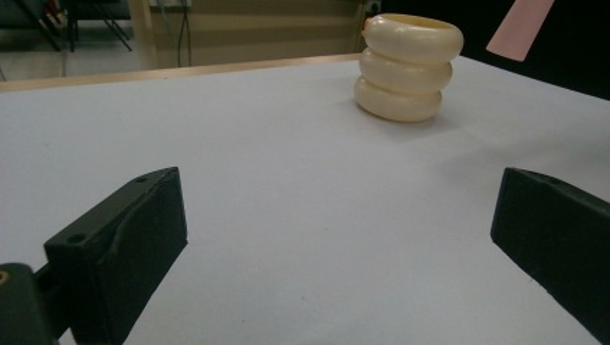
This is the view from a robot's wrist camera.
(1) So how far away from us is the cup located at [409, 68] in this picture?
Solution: 31.9 centimetres.
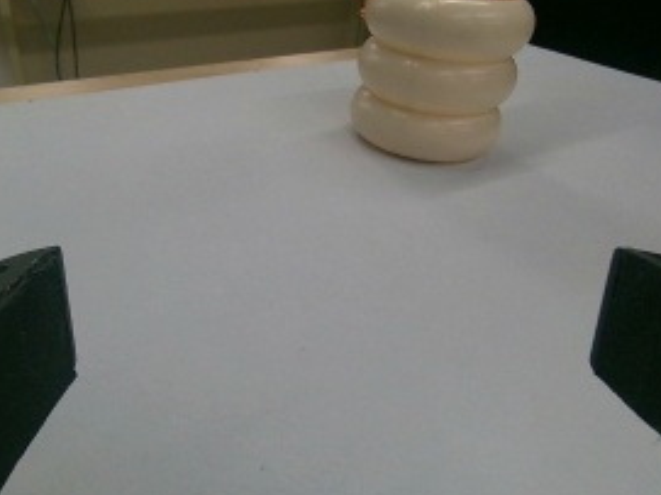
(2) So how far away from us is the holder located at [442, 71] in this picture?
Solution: 32.7 centimetres.
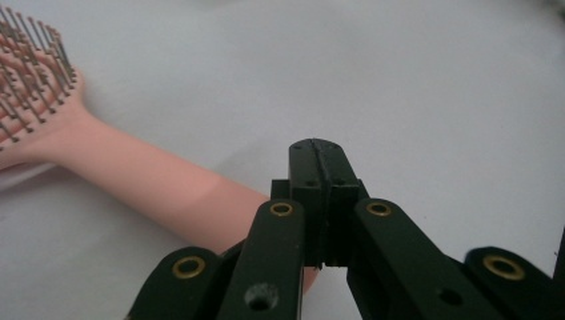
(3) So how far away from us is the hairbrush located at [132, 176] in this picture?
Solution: 10.6 centimetres.
